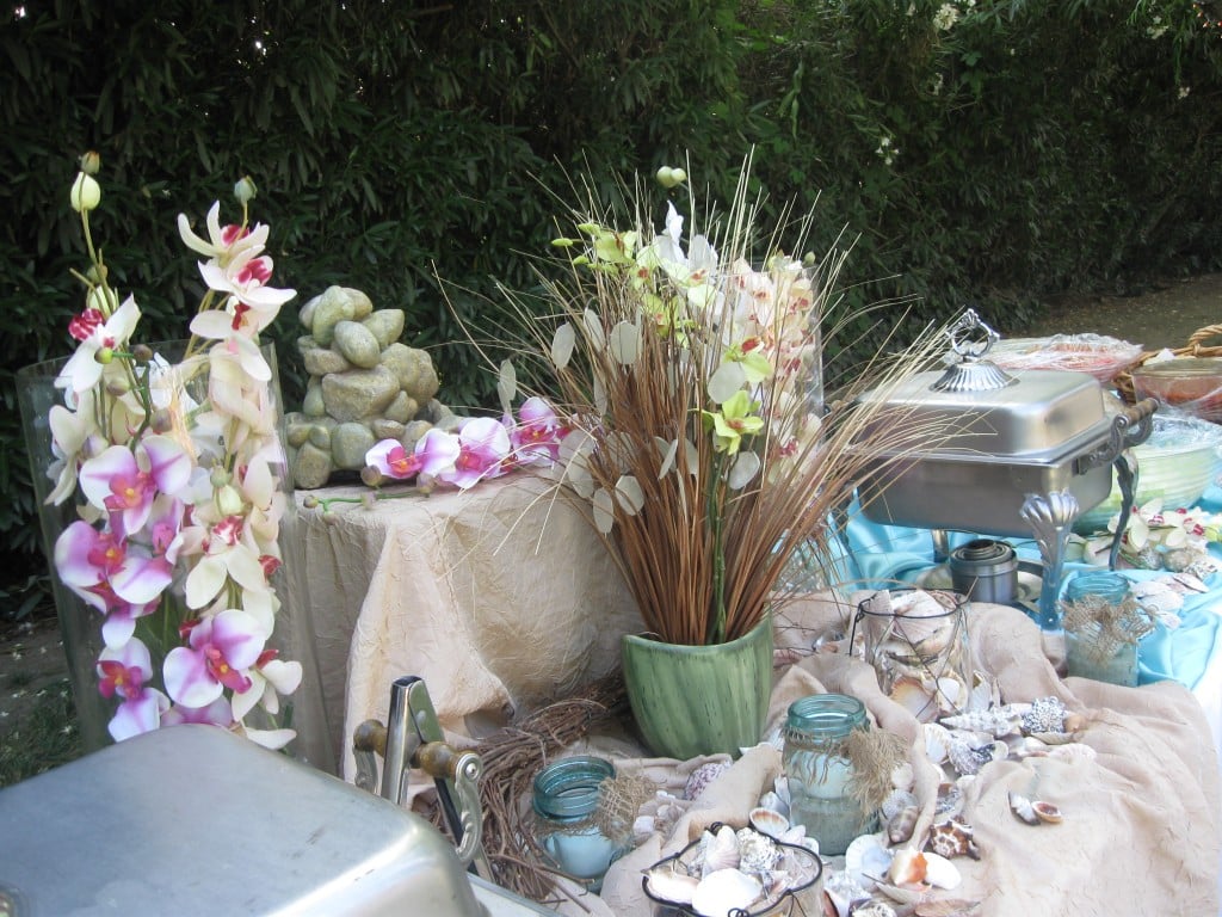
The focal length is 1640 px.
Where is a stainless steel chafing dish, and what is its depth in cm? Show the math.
Position in the image: (1005, 449)
Endpoints: (880, 456), (1149, 435)
Apparent size = √((1149 − 880)² + (456 − 435)²) = 270 px
Physical size ≈ 34.1 cm
Distance = focal length × physical size ÷ apparent size = 1640 × 34.1 ÷ 270 = 207.1 cm
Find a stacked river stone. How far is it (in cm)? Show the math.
Position in the image: (358, 387)
Endpoints: (323, 485), (368, 299)
Apparent size = √((368 − 323)² + (485 − 299)²) = 191 px
Physical size ≈ 21.6 cm
Distance = focal length × physical size ÷ apparent size = 1640 × 21.6 ÷ 191 = 185.5 cm
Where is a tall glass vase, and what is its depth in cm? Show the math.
Position in the image: (91, 620)
Endpoints: (57, 359), (328, 770)
Apparent size = √((328 − 57)² + (770 − 359)²) = 492 px
Physical size ≈ 41.8 cm
Distance = focal length × physical size ÷ apparent size = 1640 × 41.8 ÷ 492 = 139.3 cm
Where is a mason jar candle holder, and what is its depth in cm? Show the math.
Position in the image: (824, 769)
Endpoints: (818, 695), (832, 855)
Apparent size = √((832 − 818)² + (855 − 695)²) = 161 px
Physical size ≈ 15.9 cm
Distance = focal length × physical size ÷ apparent size = 1640 × 15.9 ÷ 161 = 162.0 cm
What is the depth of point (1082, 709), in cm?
186.5
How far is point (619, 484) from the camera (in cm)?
176.8
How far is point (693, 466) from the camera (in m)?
1.732
